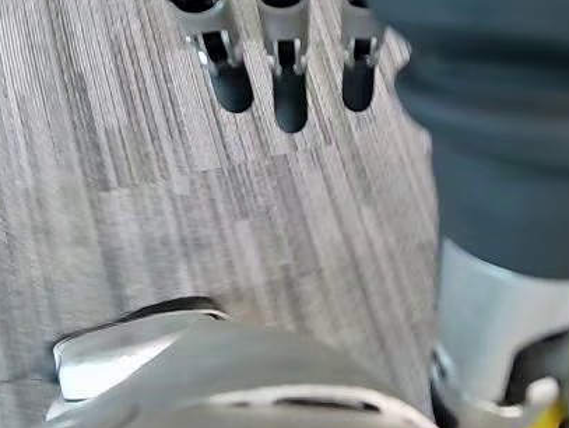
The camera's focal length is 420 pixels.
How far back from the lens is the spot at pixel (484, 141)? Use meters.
0.059

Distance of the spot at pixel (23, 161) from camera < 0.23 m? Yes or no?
no

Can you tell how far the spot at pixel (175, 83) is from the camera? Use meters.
0.585

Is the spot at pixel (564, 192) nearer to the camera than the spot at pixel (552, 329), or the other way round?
spot at pixel (564, 192)

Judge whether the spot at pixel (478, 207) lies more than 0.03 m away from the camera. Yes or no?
yes

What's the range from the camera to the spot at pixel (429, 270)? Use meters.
0.605

